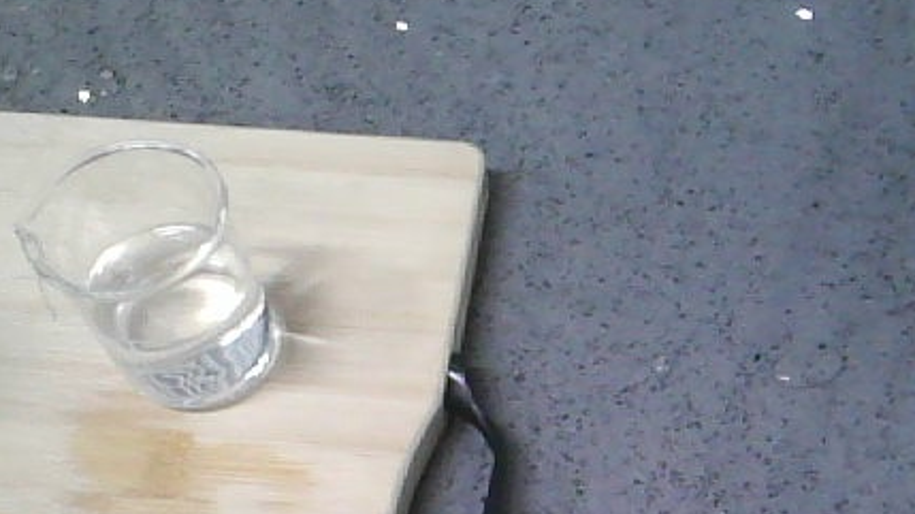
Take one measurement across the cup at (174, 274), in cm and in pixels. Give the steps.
Actual size ≈ 7.2 cm
Edge pixels: (76, 164), (264, 376)
Size in the image = √((264 - 76)² + (376 - 164)²) = 283 px
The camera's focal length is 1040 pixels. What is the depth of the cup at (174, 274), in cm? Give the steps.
Depth = focal length · actual size / size in the image = 1040 · 7.2 / 283 = 26.5 cm
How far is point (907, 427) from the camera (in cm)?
31.0
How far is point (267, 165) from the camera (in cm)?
34.5
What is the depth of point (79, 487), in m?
0.287
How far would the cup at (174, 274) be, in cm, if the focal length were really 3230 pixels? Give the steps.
Depth = focal length · actual size / size in the image = 3230 · 7.2 / 283 = 82.2 cm
